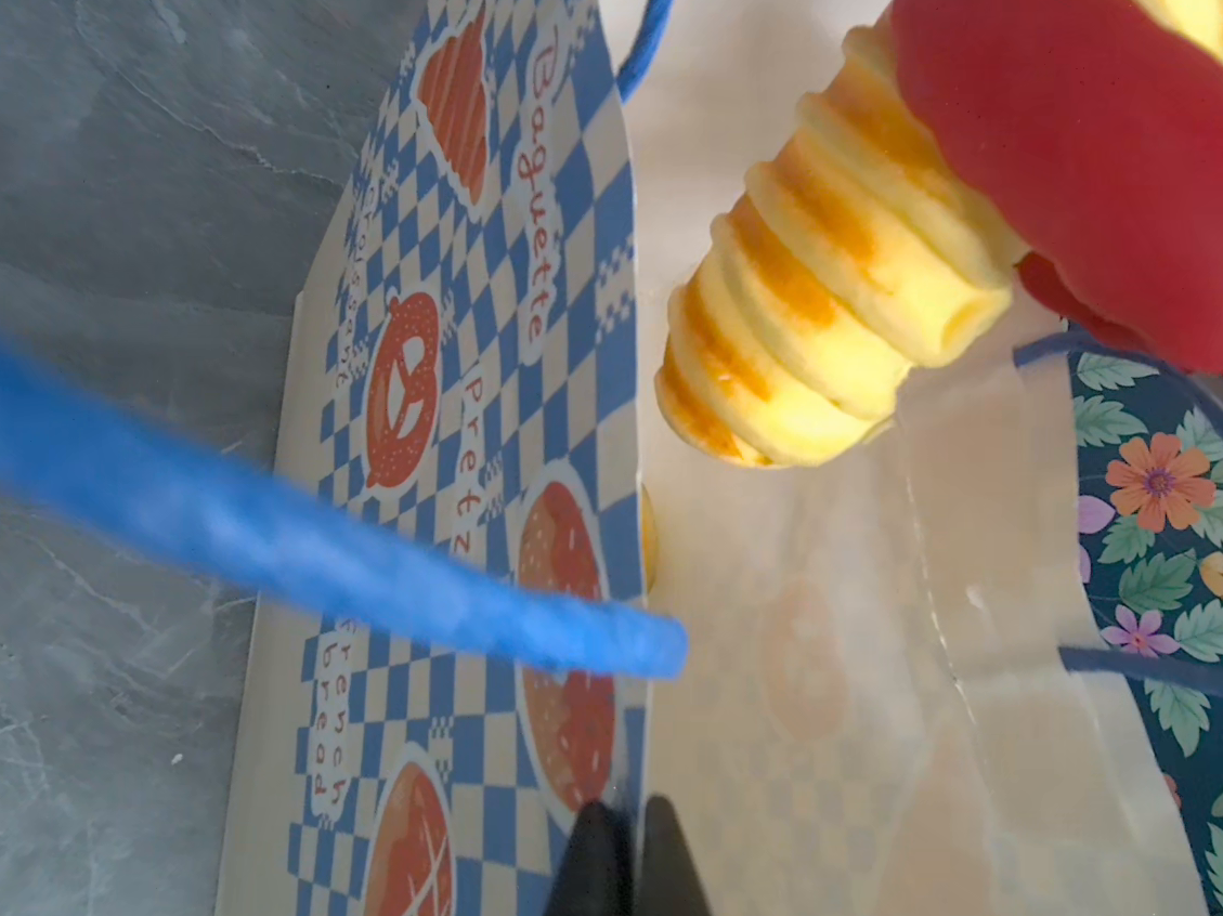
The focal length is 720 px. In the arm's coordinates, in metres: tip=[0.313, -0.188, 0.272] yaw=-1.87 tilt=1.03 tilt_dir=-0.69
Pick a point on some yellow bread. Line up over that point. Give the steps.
Yellow bread: pixel (849, 280)
Where the gripper would land: (540, 835)
Gap right in the image ≈ 0.052 m
Gap up in the image ≈ 0.099 m
Image right, in the arm's axes = (cos(yaw), sin(yaw)) = (cos(-1.87), sin(-1.87)) = (-0.295, -0.956)
Image up, in the arm's axes = (-sin(yaw), cos(yaw)) = (0.956, -0.295)
Move = gap right × image right + gap up × image up = 0.052 × (-0.295, -0.956) + 0.099 × (0.956, -0.295) = (0.079, -0.079) m
New position = tip + move = (0.313, -0.188) + (0.079, -0.079) = (0.392, -0.267) m
Distance to move = √(0.079² + (-0.079)²) = 0.112 m
Already lined up (within 0.02 m)? 0.112 ≥ 0.02, so no
